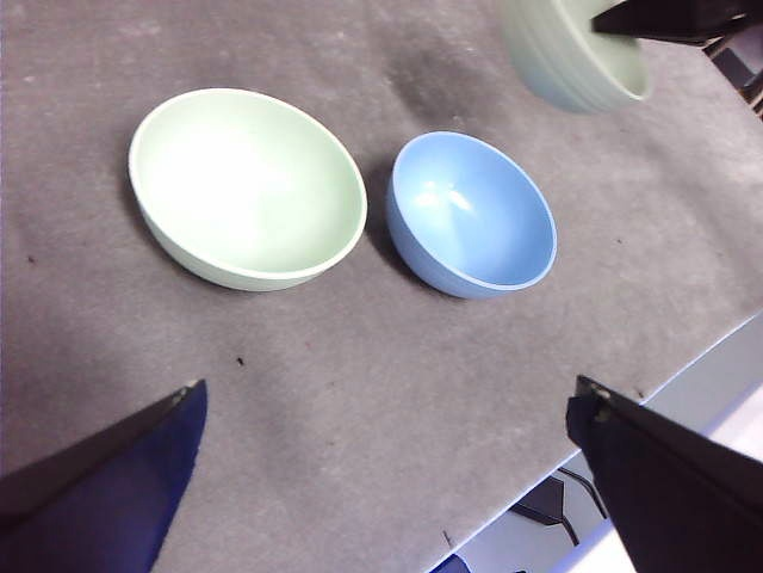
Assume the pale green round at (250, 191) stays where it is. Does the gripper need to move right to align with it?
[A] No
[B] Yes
[A]
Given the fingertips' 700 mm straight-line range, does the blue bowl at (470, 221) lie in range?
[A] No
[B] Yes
[B]
